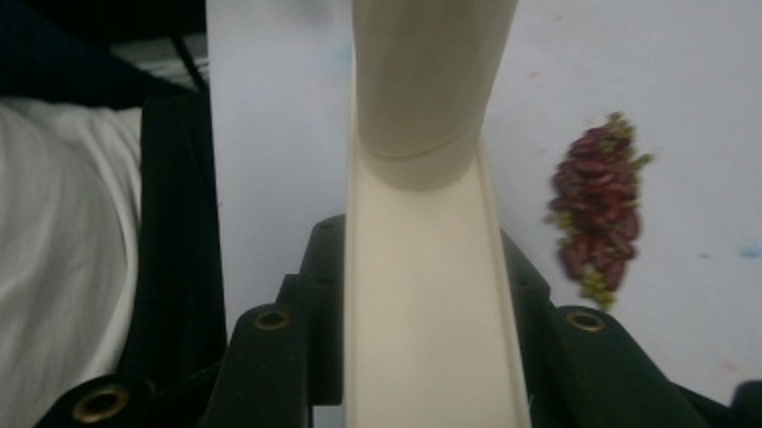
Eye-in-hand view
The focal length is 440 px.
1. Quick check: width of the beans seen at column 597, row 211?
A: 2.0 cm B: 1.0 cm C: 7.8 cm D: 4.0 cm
D
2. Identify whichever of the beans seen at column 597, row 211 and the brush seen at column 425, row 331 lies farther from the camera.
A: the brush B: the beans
B
